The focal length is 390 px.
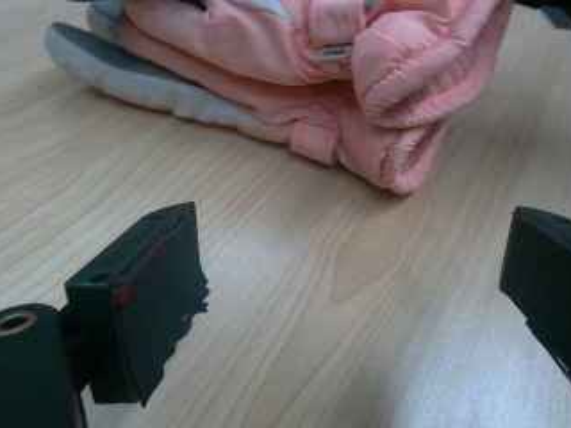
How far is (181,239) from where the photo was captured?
90 millimetres

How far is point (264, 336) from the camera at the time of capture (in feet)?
0.454

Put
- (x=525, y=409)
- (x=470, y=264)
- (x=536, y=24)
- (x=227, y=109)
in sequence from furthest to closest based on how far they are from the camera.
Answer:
(x=536, y=24) → (x=227, y=109) → (x=470, y=264) → (x=525, y=409)

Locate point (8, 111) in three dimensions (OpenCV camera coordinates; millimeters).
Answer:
(-145, -54, 213)

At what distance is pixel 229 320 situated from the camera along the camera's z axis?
0.142 meters

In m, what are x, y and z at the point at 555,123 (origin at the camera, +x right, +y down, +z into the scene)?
(0.170, -0.057, 0.229)

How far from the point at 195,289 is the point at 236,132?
12.8cm

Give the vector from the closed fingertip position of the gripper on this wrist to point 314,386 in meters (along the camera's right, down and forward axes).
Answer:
(-0.009, 0.050, 0.015)

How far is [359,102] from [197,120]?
3.86 inches

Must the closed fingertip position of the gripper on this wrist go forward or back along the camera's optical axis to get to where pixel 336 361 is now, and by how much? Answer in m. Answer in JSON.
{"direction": "forward", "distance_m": 0.021}

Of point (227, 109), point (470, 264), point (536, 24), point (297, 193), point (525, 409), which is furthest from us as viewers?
point (536, 24)

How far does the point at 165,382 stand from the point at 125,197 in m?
0.086

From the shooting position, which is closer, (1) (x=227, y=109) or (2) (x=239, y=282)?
(2) (x=239, y=282)

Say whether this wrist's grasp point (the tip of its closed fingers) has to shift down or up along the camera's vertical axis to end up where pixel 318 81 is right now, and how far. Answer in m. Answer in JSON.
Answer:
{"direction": "up", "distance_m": 0.067}

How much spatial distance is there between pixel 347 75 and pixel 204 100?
0.259 feet

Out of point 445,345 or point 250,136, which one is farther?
point 250,136

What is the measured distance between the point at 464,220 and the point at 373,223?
4.4cm

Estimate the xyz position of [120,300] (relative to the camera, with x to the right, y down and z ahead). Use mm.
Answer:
(-27, 14, 67)

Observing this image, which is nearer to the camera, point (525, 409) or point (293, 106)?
point (525, 409)

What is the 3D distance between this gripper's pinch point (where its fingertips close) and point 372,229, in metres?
0.062

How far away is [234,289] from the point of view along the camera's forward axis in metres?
0.150

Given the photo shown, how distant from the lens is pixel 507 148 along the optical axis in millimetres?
211

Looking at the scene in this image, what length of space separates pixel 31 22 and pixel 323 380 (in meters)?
0.302

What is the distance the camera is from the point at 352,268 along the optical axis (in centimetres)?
15.8

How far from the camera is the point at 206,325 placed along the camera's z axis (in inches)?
5.54

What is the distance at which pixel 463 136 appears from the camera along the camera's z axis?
0.216m

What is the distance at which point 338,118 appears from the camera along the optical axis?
0.181m
